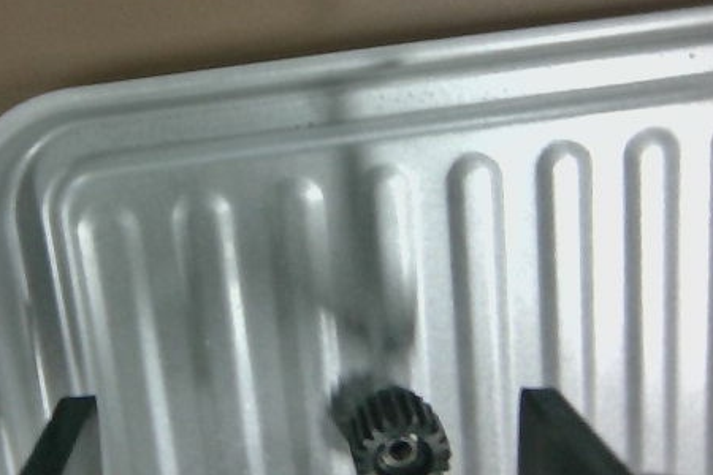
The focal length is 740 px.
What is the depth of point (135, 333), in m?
0.166
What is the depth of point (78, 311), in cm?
16.3
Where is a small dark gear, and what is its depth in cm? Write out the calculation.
Pixel: (396, 436)
Opposite edges: (354, 458), (442, 431)
Apparent size = √((442 - 354)² + (458 - 431)²) = 92 px
Physical size ≈ 2.0 cm
Distance from the camera = focal length · physical size / apparent size = 740 · 2.0 / 92 = 16.1 cm
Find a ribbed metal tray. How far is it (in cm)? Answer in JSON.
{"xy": [471, 219], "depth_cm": 16.7}
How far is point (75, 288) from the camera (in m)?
0.162
